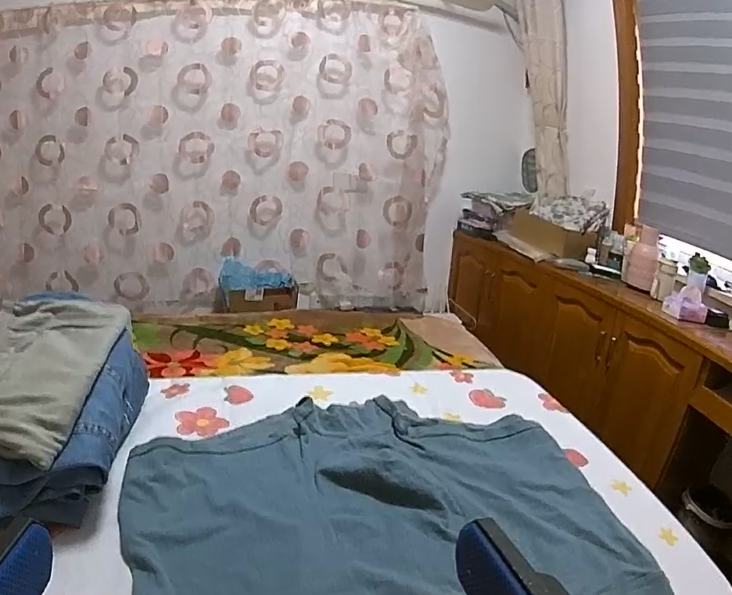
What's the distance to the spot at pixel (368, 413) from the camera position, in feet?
About 1.5 feet from the camera.
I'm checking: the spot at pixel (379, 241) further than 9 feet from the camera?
no
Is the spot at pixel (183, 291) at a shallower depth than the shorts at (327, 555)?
no
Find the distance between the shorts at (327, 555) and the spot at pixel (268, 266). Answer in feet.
Around 6.1 feet, point to point.
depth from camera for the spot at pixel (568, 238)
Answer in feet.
5.8 feet.
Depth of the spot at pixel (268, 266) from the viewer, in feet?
6.8 feet from the camera.
